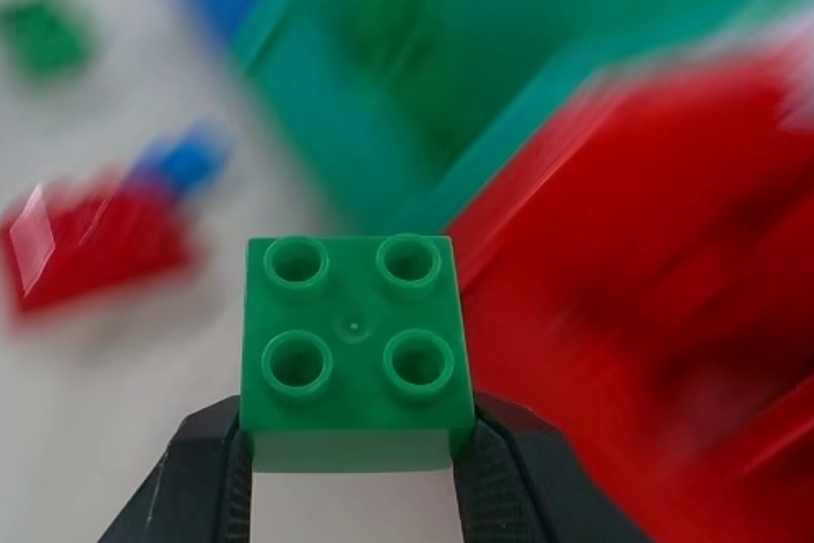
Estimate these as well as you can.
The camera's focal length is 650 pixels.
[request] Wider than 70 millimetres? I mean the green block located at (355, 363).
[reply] No
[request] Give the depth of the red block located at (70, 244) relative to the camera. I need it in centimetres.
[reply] 19.6 centimetres
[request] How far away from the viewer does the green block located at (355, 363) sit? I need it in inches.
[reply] 3.5 inches
